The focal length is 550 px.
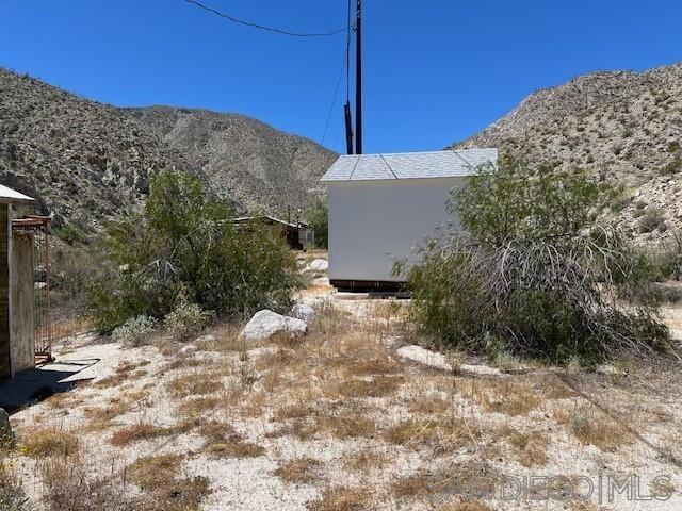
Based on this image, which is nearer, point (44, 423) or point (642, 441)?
point (642, 441)

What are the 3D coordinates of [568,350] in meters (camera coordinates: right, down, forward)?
(3.04, 1.28, 7.36)

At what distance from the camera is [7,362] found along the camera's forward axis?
23.9 feet

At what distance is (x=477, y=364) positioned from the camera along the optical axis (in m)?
7.40

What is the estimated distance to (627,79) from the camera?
47938mm

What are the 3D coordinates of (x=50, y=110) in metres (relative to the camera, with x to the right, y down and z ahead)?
(-17.01, -8.52, 32.22)

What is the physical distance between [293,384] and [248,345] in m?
2.23

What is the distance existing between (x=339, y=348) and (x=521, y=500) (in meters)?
4.70

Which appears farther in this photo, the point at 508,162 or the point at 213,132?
the point at 213,132

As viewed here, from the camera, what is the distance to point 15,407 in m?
6.28

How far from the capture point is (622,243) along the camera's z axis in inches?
312

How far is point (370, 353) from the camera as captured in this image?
313 inches

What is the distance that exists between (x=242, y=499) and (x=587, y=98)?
2005 inches

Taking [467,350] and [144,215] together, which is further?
[144,215]

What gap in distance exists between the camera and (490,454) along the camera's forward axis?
449cm

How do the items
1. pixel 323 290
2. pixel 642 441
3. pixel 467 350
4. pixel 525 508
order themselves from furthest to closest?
pixel 323 290
pixel 467 350
pixel 642 441
pixel 525 508

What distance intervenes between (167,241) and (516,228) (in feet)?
22.5

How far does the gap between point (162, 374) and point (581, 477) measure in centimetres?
532

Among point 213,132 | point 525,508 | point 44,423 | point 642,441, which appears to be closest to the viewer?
point 525,508

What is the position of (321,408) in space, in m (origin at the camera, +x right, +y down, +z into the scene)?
(-0.20, 1.59, 5.71)

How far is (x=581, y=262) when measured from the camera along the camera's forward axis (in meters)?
7.89

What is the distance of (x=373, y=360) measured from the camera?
752 cm

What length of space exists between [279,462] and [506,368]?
3742mm
